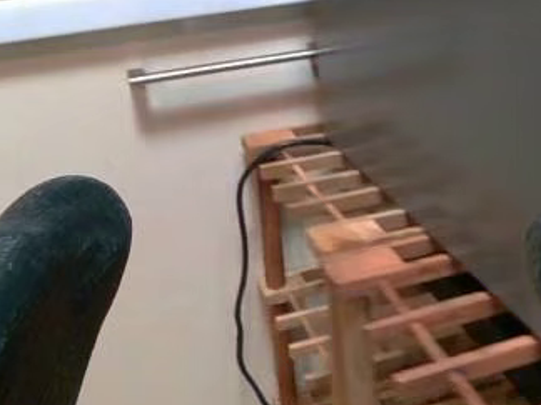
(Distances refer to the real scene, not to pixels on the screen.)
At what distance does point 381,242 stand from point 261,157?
212mm

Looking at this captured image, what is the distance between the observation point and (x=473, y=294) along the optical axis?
1.410ft

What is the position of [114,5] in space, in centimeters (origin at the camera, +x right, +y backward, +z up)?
(-13.8, -59.2, 17.4)

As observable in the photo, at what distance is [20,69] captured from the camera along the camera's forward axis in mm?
605

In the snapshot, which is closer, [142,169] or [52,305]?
[52,305]

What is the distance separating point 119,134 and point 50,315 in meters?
0.601

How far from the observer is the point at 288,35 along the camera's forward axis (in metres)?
0.660

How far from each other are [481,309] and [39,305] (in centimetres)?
38.9

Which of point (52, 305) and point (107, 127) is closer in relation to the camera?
point (52, 305)

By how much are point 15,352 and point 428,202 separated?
43.6 cm

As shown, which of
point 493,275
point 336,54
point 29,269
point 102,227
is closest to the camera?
point 29,269

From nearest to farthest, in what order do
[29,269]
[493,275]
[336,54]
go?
[29,269] → [493,275] → [336,54]

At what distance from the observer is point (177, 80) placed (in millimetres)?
649

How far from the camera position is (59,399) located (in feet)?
0.264

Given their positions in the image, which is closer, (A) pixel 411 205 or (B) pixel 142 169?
(A) pixel 411 205

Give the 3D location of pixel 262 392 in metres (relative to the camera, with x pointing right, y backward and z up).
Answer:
(-0.009, -0.863, -0.236)

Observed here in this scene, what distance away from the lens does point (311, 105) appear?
0.701m

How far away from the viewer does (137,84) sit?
2.067 feet

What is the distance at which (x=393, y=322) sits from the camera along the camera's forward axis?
17.07 inches

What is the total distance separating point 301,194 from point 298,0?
0.187 meters

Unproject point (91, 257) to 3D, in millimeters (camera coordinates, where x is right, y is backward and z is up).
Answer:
(-23, -89, -7)

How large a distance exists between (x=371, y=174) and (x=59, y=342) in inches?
20.23

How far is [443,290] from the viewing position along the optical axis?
1.520ft
